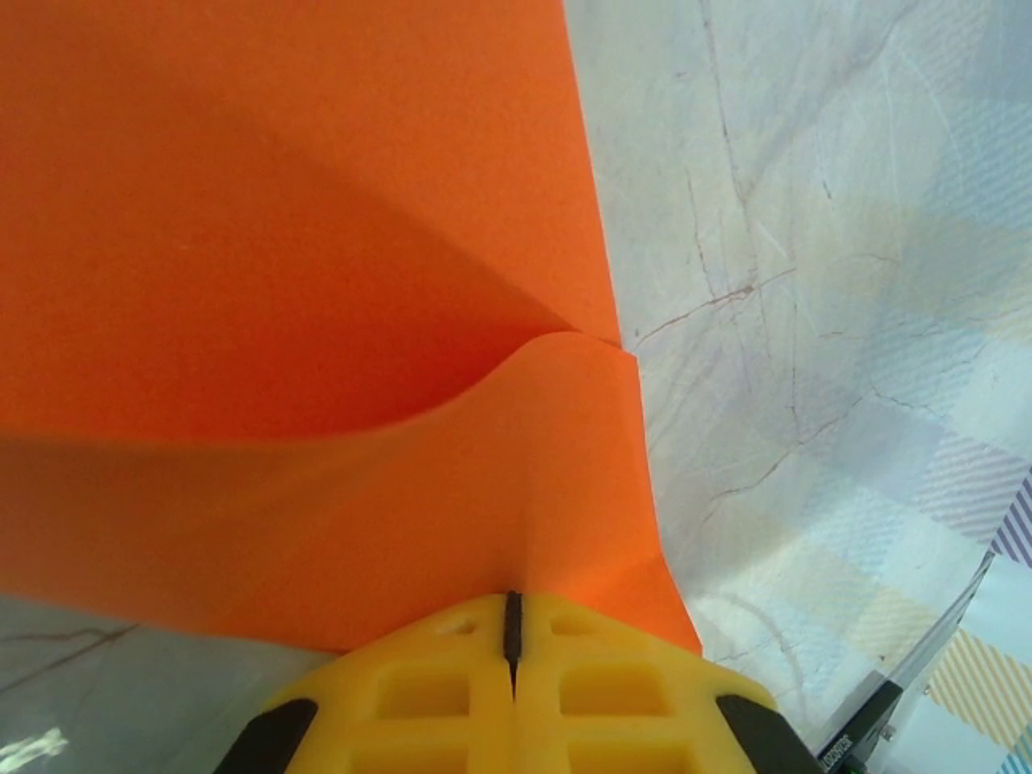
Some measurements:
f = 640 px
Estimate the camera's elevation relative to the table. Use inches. 2.0 inches
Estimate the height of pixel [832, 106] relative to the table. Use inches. 0.0 inches
